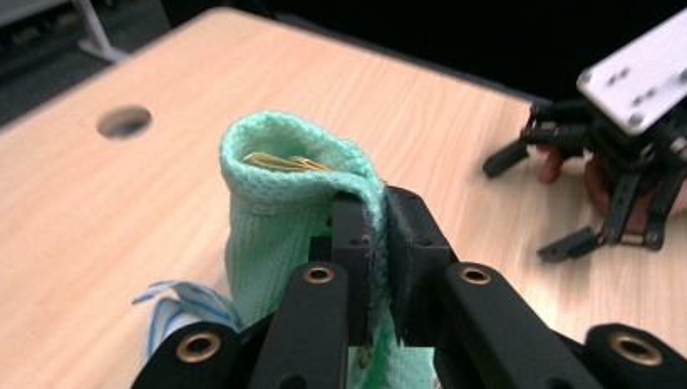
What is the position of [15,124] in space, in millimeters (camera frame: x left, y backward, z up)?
(313, -344, 67)

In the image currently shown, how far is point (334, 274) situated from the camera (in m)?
0.071

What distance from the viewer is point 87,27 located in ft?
5.052

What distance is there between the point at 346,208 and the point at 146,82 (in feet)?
1.282

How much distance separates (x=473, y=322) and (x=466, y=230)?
25.2 cm

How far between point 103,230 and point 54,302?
5.8 cm

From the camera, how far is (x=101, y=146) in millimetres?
332

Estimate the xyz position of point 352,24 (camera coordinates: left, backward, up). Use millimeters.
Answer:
(-33, -1293, 607)

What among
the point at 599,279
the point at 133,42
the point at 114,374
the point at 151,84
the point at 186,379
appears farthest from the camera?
the point at 133,42

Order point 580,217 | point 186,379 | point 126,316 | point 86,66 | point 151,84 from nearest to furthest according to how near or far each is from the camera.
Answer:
point 186,379 → point 126,316 → point 580,217 → point 151,84 → point 86,66

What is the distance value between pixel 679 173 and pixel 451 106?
21.2 cm

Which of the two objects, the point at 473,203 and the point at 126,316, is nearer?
the point at 126,316

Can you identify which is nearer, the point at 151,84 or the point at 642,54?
the point at 642,54

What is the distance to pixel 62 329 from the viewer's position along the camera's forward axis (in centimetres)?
23.0

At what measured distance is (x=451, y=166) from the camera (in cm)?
34.4

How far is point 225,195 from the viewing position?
0.305 meters

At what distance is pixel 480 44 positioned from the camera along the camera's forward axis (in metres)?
1.142

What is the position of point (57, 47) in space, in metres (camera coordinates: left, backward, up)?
(1.353, -1.704, 0.695)

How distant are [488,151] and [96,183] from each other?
0.358 meters

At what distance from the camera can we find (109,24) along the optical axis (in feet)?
6.137

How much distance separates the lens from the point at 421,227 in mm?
86

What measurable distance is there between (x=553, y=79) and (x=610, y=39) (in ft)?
0.545

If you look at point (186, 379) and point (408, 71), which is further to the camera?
point (408, 71)
